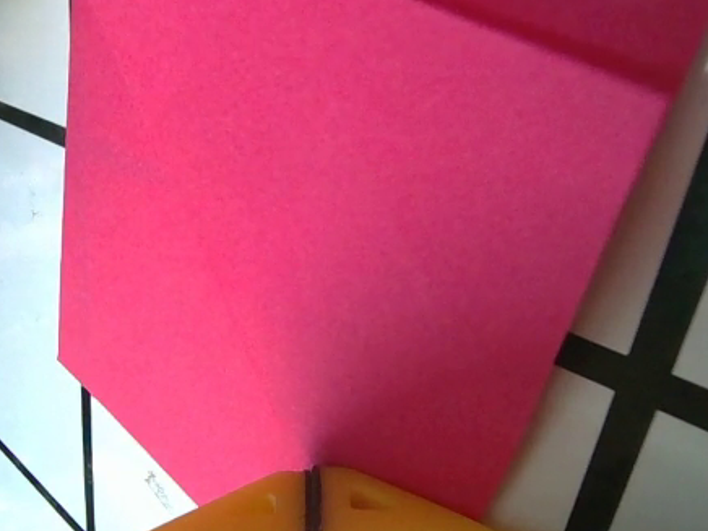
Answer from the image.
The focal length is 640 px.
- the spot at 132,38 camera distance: 0.095 meters
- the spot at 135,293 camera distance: 0.113 meters
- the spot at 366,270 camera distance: 0.079 meters
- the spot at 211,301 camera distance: 0.099 meters
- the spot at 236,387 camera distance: 0.101 meters
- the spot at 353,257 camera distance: 0.080 meters
